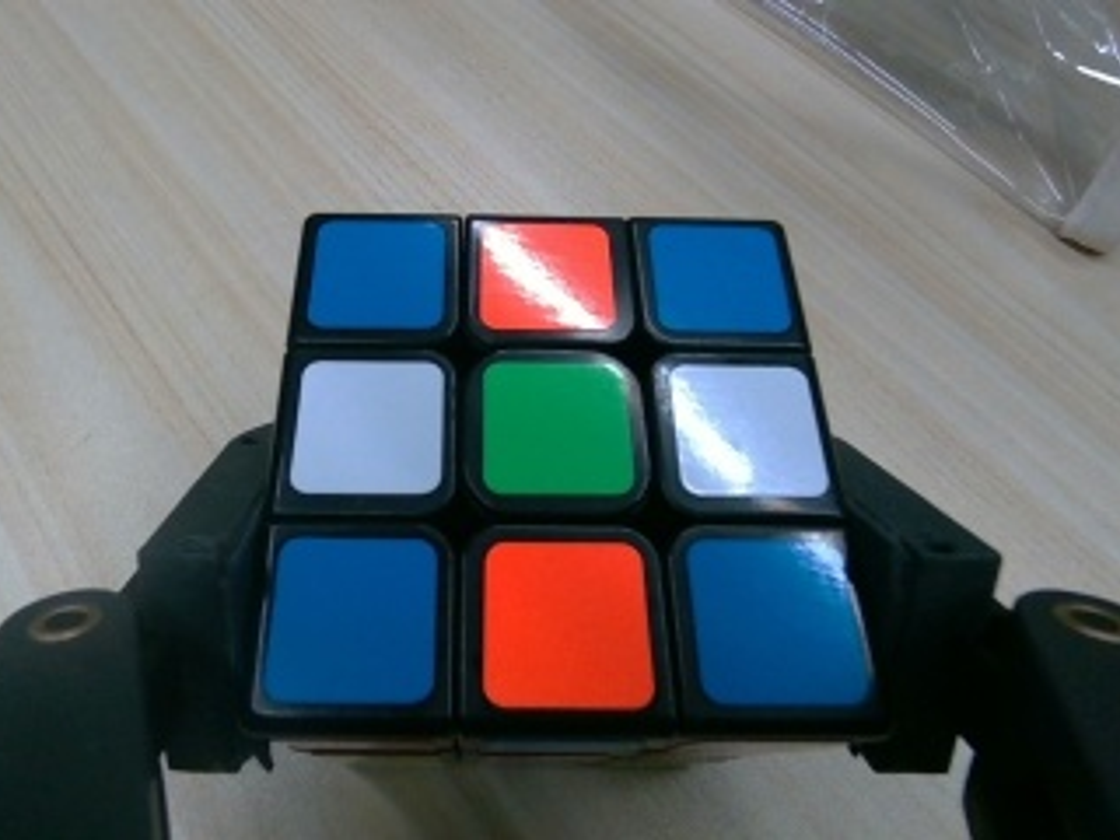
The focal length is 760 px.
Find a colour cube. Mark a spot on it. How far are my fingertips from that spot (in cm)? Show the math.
Where the fingertips would meet: at (524, 463), depth ≈ 11.2 cm
Colour cube: at (554, 551), depth ≈ 7.3 cm
Forward = object depth - fingertip depth = 7.3 - 11.2 = -3.9 cm
Right of the fingertips ≈ 0.0 cm
Down from the fingertips ≈ 0.6 cm
Straight-line distance = √(forward² + right² + down²) = √((-3.9)² + 0.0² + 0.6²) = 3.9 cm
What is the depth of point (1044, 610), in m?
0.065
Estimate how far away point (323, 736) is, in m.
0.066
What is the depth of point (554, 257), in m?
0.089
